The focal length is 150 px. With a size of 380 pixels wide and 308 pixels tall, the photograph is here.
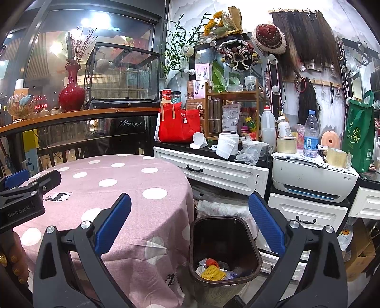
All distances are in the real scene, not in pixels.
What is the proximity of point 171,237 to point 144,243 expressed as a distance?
90 millimetres

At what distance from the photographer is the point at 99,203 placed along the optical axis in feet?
1.047

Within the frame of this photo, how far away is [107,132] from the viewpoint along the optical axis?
1.369 meters

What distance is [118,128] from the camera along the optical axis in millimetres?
1437

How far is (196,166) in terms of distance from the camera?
80.4 centimetres

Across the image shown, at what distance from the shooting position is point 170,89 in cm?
142.8

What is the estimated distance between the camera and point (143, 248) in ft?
0.704

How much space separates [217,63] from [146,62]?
0.739m

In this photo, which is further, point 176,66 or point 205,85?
point 176,66

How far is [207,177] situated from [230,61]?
0.807 metres

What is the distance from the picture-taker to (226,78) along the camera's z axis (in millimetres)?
1027

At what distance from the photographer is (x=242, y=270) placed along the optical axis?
39.0cm

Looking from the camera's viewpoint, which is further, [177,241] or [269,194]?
[269,194]

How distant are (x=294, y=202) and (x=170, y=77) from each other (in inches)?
59.25

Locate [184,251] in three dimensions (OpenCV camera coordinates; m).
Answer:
(-0.020, 0.293, 0.367)

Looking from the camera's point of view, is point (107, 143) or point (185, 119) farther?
point (107, 143)

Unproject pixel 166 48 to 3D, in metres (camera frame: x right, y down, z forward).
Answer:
(-0.262, -1.122, 1.247)
